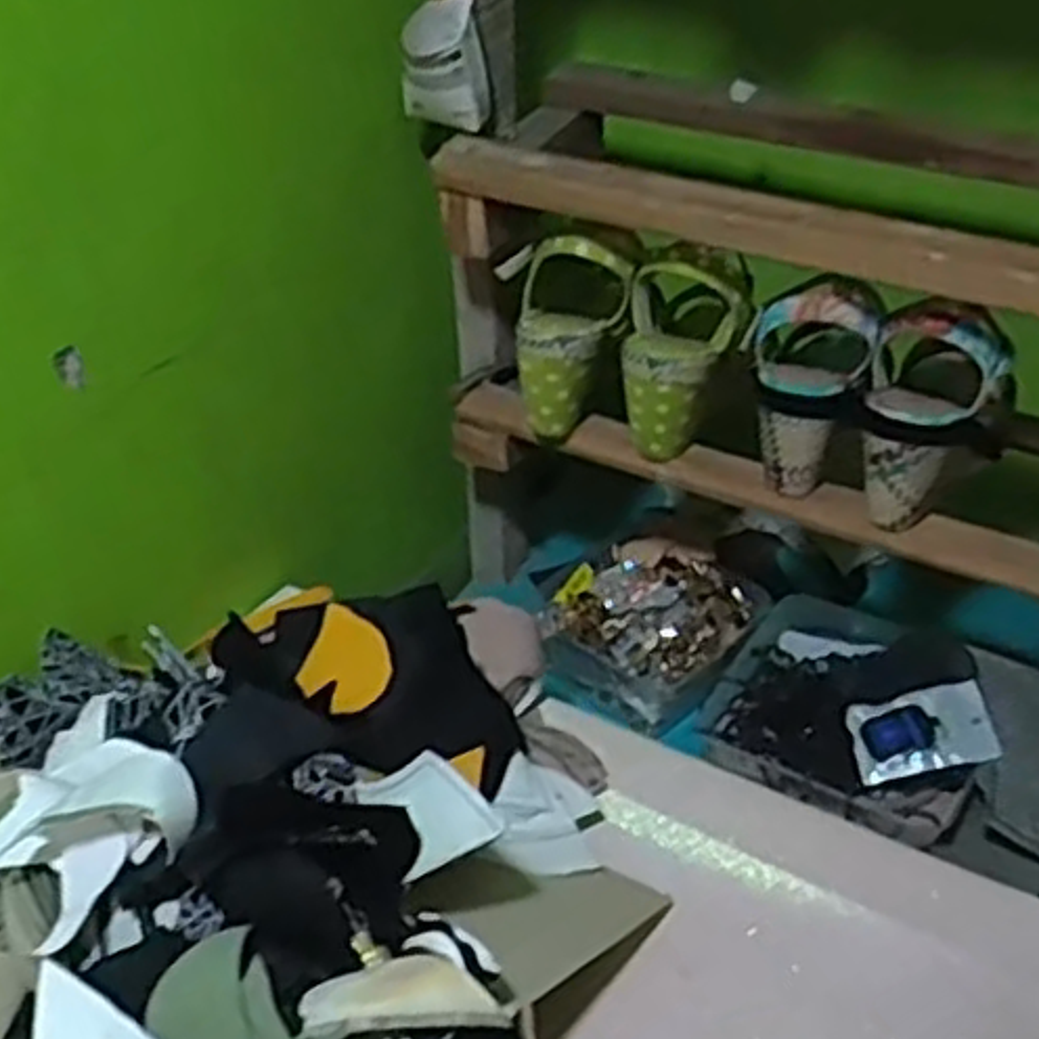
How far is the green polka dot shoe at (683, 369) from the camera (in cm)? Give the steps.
Edges: (721, 270), (636, 451)
Real size across the view ~ 14.2 cm
Apparent size = sqrt((721 - 636)**2 + (451 - 270)**2) = 200 px
Focal length ~ 1210 px
Distance from the camera = focal length * real size / apparent size = 1210 * 14.2 / 200 = 85.9 cm
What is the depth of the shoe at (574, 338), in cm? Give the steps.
Edges: (586, 236), (542, 441)
Real size across the view ~ 15.3 cm
Apparent size = sqrt((586 - 542)**2 + (441 - 236)**2) = 210 px
Distance from the camera = focal length * real size / apparent size = 1210 * 15.3 / 210 = 88.2 cm
